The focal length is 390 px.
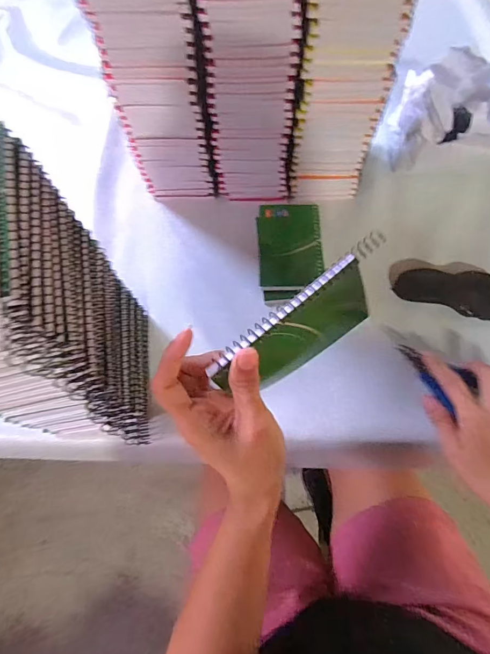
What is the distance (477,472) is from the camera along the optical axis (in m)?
0.342

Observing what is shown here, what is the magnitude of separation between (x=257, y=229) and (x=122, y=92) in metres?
0.212

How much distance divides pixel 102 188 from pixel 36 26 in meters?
0.455

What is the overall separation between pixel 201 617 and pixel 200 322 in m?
0.269

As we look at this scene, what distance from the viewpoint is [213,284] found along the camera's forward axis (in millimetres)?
477

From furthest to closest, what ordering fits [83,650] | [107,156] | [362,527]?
[83,650] > [107,156] > [362,527]

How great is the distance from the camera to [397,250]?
0.483 meters

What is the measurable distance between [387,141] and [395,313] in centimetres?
28.3

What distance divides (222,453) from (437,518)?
392 millimetres

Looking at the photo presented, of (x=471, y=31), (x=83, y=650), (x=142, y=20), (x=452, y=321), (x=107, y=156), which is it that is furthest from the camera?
(x=83, y=650)

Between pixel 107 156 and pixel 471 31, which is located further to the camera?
pixel 471 31

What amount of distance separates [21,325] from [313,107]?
364 mm

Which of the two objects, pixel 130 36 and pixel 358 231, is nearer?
pixel 130 36

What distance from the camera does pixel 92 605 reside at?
40.81 inches

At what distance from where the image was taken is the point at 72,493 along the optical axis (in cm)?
108.4

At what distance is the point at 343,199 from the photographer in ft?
1.727

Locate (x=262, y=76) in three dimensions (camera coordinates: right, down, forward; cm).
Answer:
(1.8, -25.4, 37.0)

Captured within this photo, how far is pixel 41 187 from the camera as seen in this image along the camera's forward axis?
25.5 cm

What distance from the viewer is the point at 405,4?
1.000ft

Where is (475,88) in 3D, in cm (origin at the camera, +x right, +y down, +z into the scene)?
(32.7, -34.0, 51.1)

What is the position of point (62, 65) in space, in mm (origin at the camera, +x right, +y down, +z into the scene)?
(-351, -509, 731)

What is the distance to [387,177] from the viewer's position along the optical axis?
521mm

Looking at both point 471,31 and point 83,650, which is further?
point 83,650
